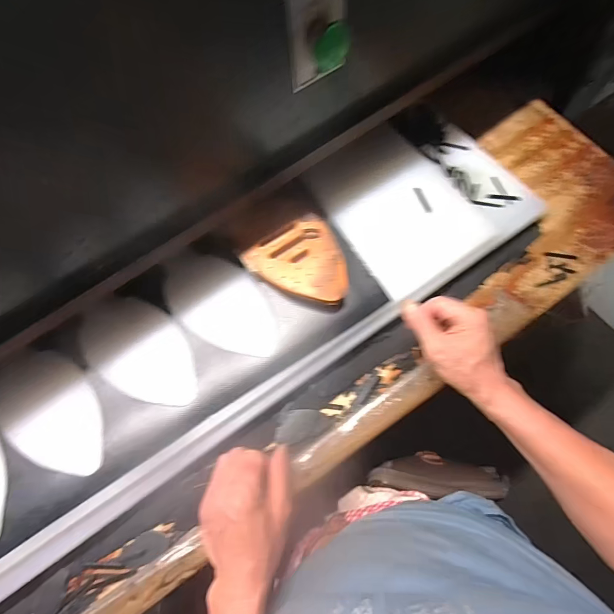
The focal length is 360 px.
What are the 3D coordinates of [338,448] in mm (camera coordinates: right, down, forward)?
(35, 158, 402)

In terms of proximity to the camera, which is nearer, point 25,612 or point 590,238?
point 25,612

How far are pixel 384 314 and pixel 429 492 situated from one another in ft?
0.745

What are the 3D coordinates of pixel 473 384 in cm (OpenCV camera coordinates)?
(17.2, 7.9, 37.1)

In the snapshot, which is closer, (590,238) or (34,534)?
(34,534)

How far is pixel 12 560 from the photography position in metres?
0.361

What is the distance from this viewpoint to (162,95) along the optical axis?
1.373 feet

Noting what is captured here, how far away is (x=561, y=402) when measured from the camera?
1.387 metres

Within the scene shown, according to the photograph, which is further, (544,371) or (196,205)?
(544,371)

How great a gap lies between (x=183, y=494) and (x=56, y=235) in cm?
30.5

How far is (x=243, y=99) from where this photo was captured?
1.576 feet

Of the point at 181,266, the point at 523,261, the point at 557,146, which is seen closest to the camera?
the point at 181,266

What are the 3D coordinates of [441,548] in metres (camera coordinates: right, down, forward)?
(0.116, 0.210, 0.312)

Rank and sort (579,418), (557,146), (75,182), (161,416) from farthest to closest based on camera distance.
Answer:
1. (579,418)
2. (557,146)
3. (161,416)
4. (75,182)

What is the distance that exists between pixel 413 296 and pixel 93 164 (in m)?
0.379

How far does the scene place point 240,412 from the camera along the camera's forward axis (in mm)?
409

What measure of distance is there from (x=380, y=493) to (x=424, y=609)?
0.223 metres

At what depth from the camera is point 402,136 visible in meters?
0.535

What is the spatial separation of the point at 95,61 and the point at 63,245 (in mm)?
187

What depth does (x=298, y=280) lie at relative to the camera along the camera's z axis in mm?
424

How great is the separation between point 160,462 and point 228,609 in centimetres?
15.1

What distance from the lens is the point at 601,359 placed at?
132.9cm

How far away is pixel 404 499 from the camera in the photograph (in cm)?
43.1
